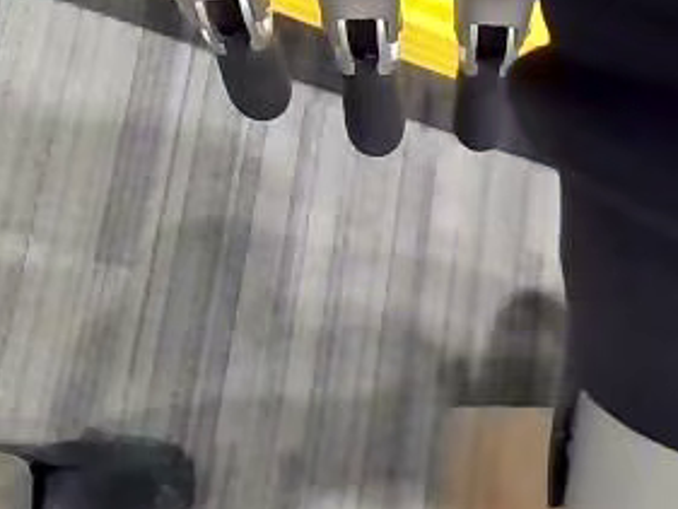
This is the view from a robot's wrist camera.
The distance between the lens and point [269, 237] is 63.2 centimetres.
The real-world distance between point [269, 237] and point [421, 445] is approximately 21.6 centimetres.
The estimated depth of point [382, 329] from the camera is 64.0 centimetres.
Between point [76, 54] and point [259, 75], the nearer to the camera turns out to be point [259, 75].
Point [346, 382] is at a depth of 62.7 centimetres.
